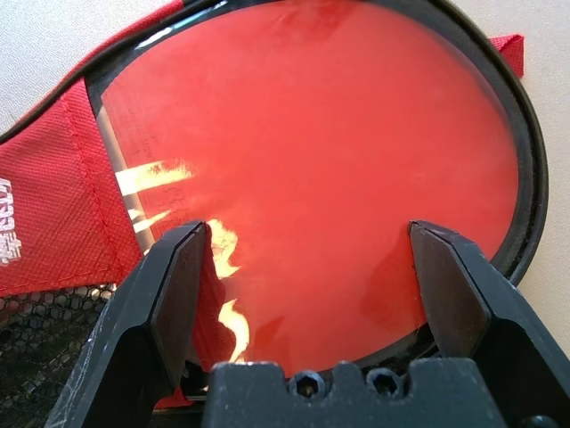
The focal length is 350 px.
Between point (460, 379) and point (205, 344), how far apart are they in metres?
0.075

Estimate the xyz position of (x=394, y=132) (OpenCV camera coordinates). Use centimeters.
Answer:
(4.2, -3.0, 13.0)

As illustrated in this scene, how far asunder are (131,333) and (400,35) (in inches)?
5.62

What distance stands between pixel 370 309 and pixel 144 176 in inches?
3.46

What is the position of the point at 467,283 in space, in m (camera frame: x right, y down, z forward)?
(0.045, 0.016, 0.083)

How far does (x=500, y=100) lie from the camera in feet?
0.448

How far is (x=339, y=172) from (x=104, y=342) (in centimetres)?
8.9

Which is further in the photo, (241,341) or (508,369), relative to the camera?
(241,341)

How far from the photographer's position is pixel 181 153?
0.125 metres

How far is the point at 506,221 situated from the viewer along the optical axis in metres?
0.124

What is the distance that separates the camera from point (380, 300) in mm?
115

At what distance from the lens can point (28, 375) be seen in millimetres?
102

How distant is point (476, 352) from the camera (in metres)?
0.079

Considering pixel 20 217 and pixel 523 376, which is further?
pixel 20 217

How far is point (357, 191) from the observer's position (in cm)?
12.4

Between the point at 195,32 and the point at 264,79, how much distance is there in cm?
3.5

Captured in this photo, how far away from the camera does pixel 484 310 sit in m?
0.075

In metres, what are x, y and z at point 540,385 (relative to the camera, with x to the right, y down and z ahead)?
(0.049, 0.032, 0.065)

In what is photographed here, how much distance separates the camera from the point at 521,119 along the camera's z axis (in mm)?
134

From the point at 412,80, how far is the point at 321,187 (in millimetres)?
58

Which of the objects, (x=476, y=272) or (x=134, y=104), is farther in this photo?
(x=134, y=104)
